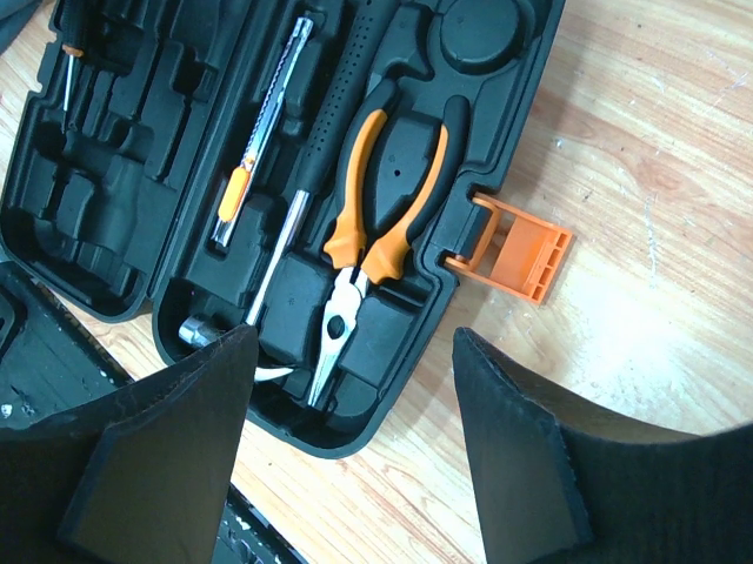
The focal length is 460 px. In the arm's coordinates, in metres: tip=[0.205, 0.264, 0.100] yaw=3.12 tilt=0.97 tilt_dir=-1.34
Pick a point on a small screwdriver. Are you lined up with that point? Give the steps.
Small screwdriver: at (74, 47)
Going straight down, the gripper lands at: (402, 330)
Gap right in the image ~ -0.215 m
Gap up in the image ~ 0.172 m
Image right, in the arm's axes = (cos(yaw), sin(yaw)) = (cos(3.12), sin(3.12)) = (-1.000, 0.022)
Image up, in the arm's axes = (-sin(yaw), cos(yaw)) = (-0.022, -1.000)
Move = gap right * image right + gap up * image up = -0.215 * (-1.000, 0.022) + 0.172 * (-0.022, -1.000) = (0.211, -0.177) m
Goal = tip + move = (0.205, 0.264) + (0.211, -0.177) = (0.416, 0.087) m
Length of the move = sqrt(0.211**2 + (-0.177)**2) = 0.275 m
Lined up (within 0.02 m)? 0.275 >= 0.02, so no
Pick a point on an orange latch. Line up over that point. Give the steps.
Orange latch: at (534, 246)
Going straight down, the gripper lands at: (402, 330)
Gap right in the image ~ 0.056 m
Gap up in the image ~ 0.038 m
Image right, in the arm's axes = (cos(yaw), sin(yaw)) = (cos(3.12), sin(3.12)) = (-1.000, 0.022)
Image up, in the arm's axes = (-sin(yaw), cos(yaw)) = (-0.022, -1.000)
Move = gap right * image right + gap up * image up = 0.056 * (-1.000, 0.022) + 0.038 * (-0.022, -1.000) = (-0.057, -0.037) m
Goal = tip + move = (0.205, 0.264) + (-0.057, -0.037) = (0.148, 0.227) m
Length of the move = sqrt((-0.057)**2 + (-0.037)**2) = 0.068 m
Lined up already (within 0.02 m)? 0.068 >= 0.02, so no
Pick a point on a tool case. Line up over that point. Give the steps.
Tool case: at (111, 200)
Going straight down, the gripper lands at: (402, 330)
Gap right in the image ~ -0.196 m
Gap up in the image ~ 0.077 m
Image right, in the arm's axes = (cos(yaw), sin(yaw)) = (cos(3.12), sin(3.12)) = (-1.000, 0.022)
Image up, in the arm's axes = (-sin(yaw), cos(yaw)) = (-0.022, -1.000)
Move = gap right * image right + gap up * image up = -0.196 * (-1.000, 0.022) + 0.077 * (-0.022, -1.000) = (0.194, -0.081) m
Goal = tip + move = (0.205, 0.264) + (0.194, -0.081) = (0.399, 0.183) m
Length of the move = sqrt(0.194**2 + (-0.081)**2) = 0.210 m
Lined up already (within 0.02 m)? 0.210 >= 0.02, so no
